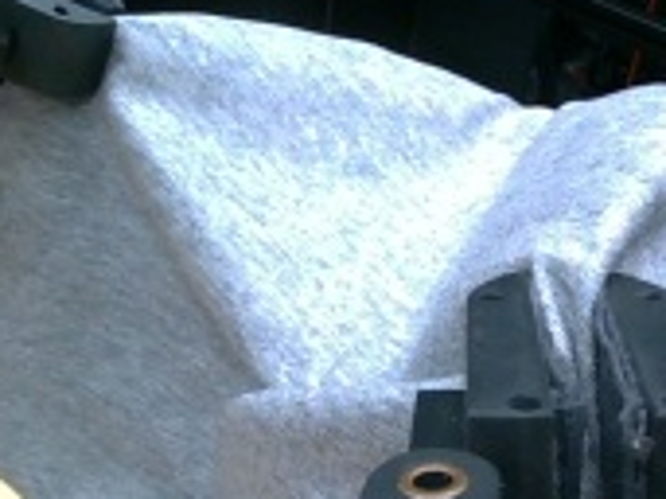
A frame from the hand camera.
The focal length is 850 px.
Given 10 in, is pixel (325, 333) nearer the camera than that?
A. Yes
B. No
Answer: A.
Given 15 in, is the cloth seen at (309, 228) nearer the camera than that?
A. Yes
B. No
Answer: A.
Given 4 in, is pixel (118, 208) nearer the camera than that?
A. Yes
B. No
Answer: B.
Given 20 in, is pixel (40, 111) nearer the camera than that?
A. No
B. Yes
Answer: B.
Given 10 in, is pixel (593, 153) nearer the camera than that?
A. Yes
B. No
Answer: A.
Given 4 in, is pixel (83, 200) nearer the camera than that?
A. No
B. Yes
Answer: A.
